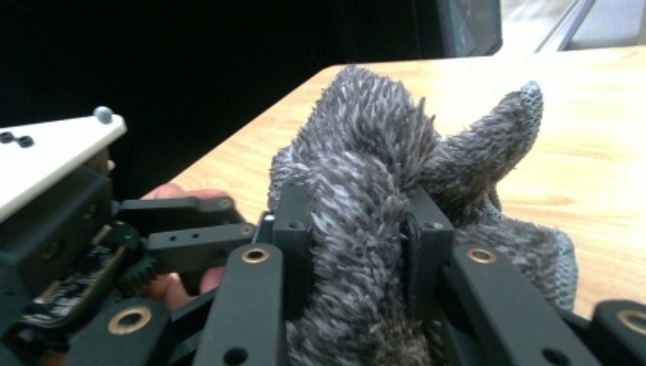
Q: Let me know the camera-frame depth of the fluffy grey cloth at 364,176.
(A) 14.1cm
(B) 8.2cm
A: B
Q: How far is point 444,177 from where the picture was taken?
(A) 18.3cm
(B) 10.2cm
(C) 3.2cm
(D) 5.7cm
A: B
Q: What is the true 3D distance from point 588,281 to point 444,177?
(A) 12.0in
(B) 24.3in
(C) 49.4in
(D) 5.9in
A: D
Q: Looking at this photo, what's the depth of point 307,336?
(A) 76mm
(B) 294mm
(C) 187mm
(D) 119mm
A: A
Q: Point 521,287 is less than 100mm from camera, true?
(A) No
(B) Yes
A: B
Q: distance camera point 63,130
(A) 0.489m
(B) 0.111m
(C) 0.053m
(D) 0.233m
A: B
